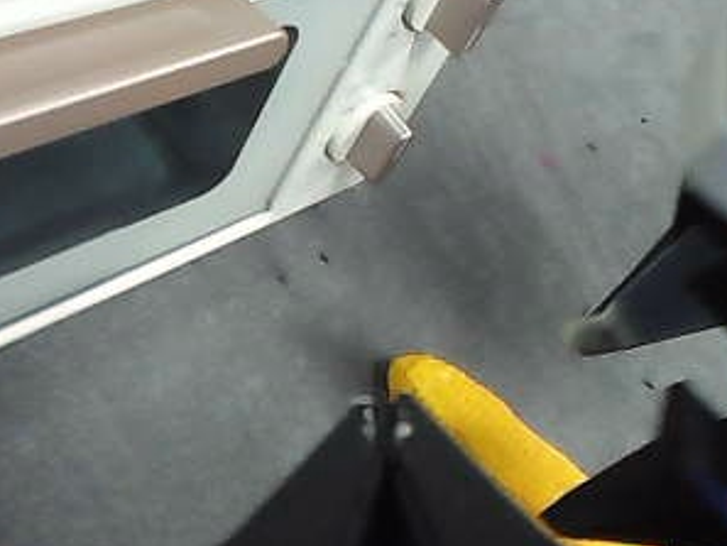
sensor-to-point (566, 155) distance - 59.3 centimetres
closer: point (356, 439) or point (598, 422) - point (356, 439)
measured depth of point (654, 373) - 52.5 centimetres
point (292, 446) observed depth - 43.2 centimetres
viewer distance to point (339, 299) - 48.0 centimetres
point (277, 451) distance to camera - 42.9 centimetres
